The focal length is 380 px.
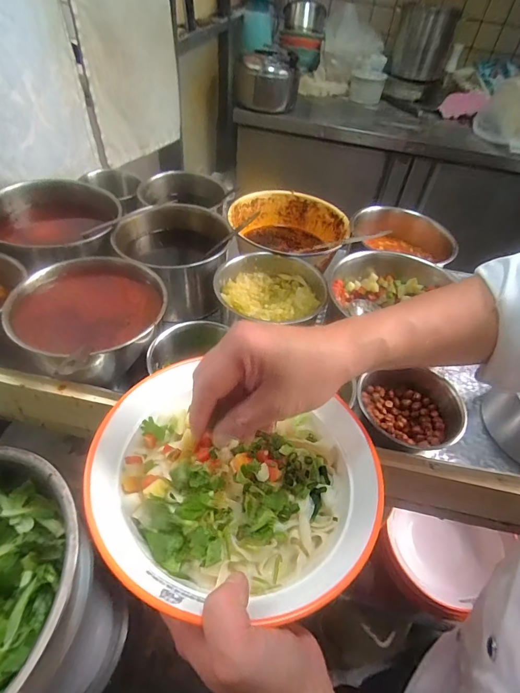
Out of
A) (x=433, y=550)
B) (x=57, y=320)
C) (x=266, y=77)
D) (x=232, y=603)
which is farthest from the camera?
(x=266, y=77)

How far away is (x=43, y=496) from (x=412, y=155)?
1518 mm

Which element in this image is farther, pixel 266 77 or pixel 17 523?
pixel 266 77

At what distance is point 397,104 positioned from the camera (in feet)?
5.369

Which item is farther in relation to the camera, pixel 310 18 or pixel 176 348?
pixel 310 18

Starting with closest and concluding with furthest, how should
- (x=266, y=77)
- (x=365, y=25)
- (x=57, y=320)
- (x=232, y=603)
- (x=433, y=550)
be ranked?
1. (x=232, y=603)
2. (x=57, y=320)
3. (x=433, y=550)
4. (x=266, y=77)
5. (x=365, y=25)

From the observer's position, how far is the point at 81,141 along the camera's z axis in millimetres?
782

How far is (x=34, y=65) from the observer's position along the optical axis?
593 millimetres

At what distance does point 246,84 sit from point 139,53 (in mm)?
590

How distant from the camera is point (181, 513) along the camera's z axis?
0.273 meters

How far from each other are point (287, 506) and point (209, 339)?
245 millimetres

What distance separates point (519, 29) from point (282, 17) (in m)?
1.094

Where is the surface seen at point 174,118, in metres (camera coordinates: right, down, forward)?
(-0.243, -0.645, 1.082)

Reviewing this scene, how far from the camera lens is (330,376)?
9.49 inches

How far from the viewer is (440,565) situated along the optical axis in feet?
2.237

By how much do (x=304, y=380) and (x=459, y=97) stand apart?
1.958m

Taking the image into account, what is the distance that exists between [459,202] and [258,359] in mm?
1520

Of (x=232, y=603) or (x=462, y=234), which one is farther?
(x=462, y=234)

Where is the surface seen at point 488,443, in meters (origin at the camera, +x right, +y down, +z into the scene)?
(0.291, 0.124, 0.487)

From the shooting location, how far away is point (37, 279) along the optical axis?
461mm

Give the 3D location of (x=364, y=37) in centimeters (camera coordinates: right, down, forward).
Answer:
(43.9, -130.1, 161.0)

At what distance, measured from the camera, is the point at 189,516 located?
0.274 metres

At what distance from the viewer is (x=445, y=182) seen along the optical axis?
4.656ft
